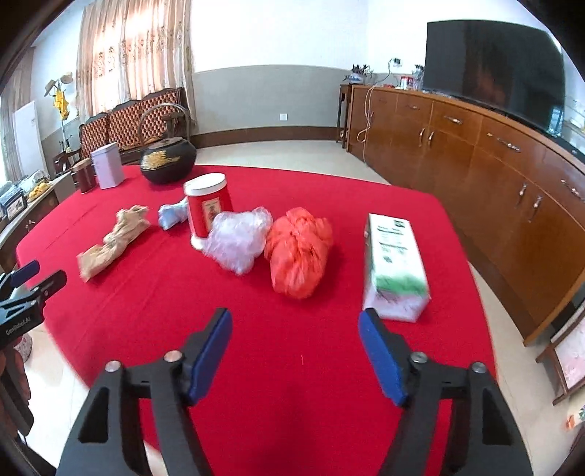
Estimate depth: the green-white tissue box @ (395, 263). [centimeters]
That's 19.7 cm.

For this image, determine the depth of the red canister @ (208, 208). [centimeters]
It's 24.3 cm away.

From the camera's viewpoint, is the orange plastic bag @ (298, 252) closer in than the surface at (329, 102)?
Yep

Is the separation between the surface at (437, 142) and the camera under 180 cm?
Yep

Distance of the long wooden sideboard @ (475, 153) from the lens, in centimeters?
Close to 74.3 cm.

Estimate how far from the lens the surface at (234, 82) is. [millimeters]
That's 1868 mm.

